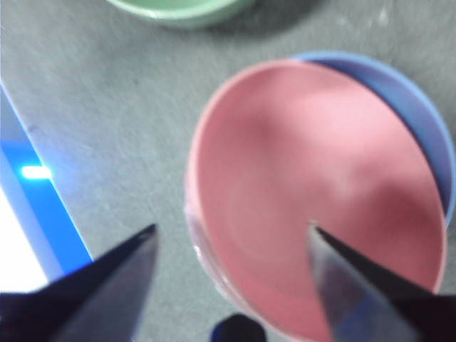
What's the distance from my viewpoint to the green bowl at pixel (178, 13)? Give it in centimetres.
approx. 18.9 cm
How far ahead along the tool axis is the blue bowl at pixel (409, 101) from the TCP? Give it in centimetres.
approx. 9.1 cm
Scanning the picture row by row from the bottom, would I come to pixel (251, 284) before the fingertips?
yes
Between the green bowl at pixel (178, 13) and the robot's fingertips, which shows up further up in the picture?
the green bowl at pixel (178, 13)
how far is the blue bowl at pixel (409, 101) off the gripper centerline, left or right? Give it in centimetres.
right by 11.1 cm
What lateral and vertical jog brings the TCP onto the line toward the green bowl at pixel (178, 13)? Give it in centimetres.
left by 3.2 cm, up by 8.9 cm
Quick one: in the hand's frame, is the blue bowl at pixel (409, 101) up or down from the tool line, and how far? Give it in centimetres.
up by 3.9 cm
